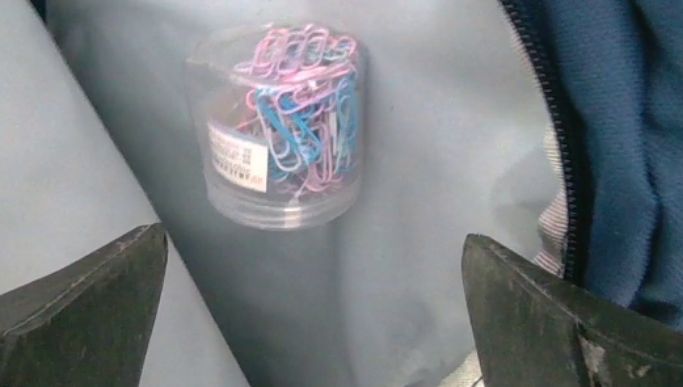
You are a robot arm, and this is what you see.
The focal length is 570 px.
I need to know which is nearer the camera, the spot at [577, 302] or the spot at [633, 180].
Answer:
the spot at [577, 302]
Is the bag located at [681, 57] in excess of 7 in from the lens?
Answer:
no
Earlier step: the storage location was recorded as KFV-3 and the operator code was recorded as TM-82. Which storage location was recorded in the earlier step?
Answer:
Storage location KFV-3
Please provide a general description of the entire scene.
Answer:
A clear cylindrical container of pink, blue and white paper clips rests on a grey fabric surface, apparently inside an open bag. Dark blue fabric with a zipper runs along the right side. Two dark gripper fingers extend into view from the lower corners.
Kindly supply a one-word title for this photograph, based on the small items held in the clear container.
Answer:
Paperclips
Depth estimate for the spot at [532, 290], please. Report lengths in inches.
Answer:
around 4.0 in
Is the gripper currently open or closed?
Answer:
The gripper is open, with its two fingers apart.
